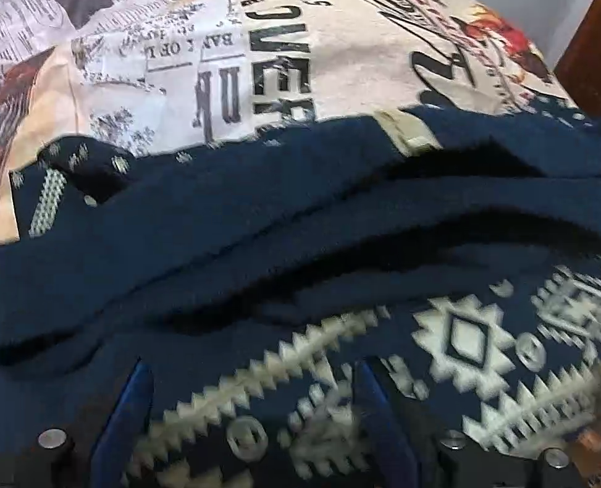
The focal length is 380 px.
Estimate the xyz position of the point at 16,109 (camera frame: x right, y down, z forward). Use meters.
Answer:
(-0.206, -0.106, 0.211)

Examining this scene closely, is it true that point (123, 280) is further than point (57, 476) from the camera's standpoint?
Yes

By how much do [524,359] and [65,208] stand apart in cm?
24.0

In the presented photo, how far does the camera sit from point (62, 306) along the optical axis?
11.6 centimetres

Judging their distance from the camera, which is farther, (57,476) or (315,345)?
(315,345)

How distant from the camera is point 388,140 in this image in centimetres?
12.4

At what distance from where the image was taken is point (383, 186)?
0.410ft

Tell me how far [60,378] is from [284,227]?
0.317 ft

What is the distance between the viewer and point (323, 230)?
0.121 m

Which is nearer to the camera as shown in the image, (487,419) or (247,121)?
(487,419)

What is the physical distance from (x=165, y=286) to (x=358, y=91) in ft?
0.671

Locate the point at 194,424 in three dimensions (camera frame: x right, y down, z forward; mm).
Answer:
(-31, 55, 103)

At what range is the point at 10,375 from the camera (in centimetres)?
10.9

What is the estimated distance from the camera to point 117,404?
0.257 ft

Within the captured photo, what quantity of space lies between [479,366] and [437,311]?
0.024 meters

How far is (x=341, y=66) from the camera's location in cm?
25.4

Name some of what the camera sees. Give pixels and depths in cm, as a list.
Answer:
- navy sweater (314,239): 12.0 cm
- printed bedspread (252,23): 23.9 cm

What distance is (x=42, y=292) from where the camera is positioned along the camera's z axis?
11.7 centimetres
